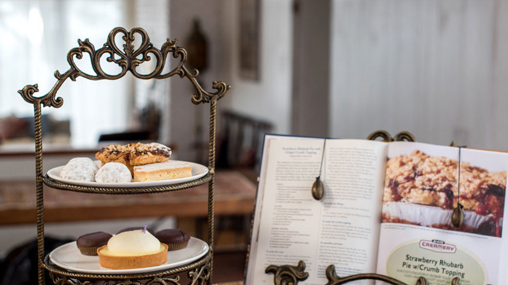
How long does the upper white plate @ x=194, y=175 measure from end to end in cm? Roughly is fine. 23 cm
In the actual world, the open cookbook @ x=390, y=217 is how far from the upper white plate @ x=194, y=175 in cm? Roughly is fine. 31 cm
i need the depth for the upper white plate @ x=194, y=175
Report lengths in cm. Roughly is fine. 139 cm
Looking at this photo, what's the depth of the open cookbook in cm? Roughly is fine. 142 cm
